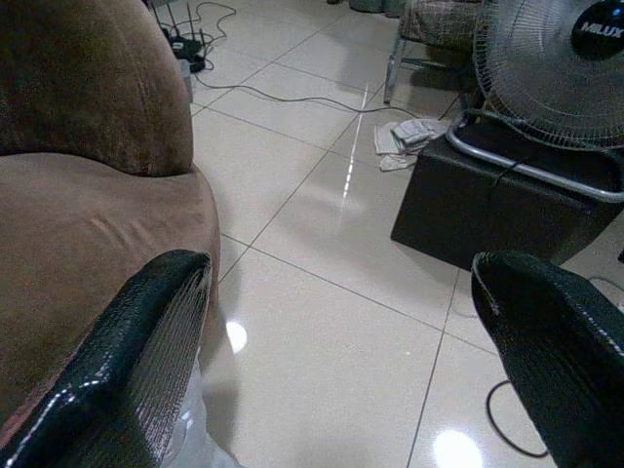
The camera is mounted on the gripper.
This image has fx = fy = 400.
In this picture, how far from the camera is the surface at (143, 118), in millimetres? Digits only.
624
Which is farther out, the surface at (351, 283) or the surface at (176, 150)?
surface at (351, 283)
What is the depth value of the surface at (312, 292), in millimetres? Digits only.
985
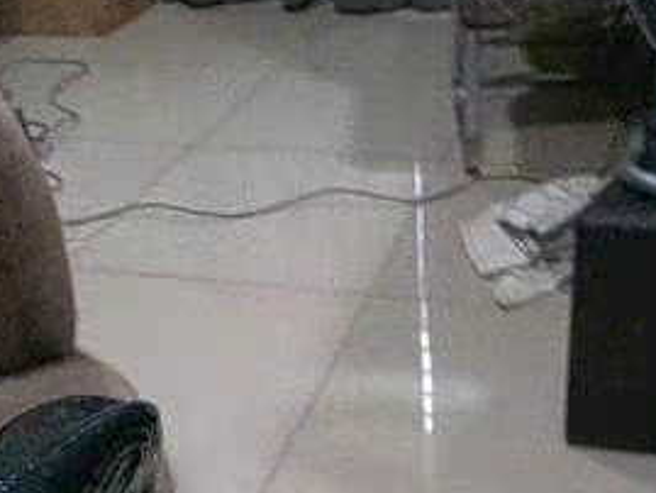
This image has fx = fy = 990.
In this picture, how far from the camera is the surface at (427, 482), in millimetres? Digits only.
1108
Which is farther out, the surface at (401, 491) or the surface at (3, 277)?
surface at (401, 491)
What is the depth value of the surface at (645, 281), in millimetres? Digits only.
1004
